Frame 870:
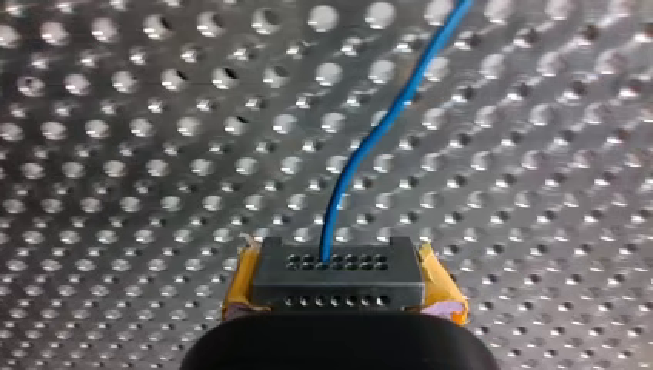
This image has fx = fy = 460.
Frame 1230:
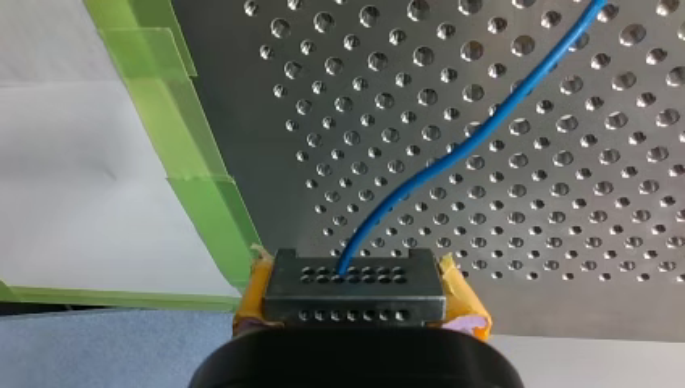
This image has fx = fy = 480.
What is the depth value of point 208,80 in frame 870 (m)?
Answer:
0.180 m.
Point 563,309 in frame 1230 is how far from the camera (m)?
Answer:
0.319 m.
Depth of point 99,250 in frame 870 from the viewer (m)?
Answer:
0.243 m.
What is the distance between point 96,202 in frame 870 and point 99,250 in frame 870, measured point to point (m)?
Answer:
0.034 m.
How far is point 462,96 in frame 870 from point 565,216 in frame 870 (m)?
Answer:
0.077 m.
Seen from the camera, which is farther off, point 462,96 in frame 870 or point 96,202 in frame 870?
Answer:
Point 96,202 in frame 870.
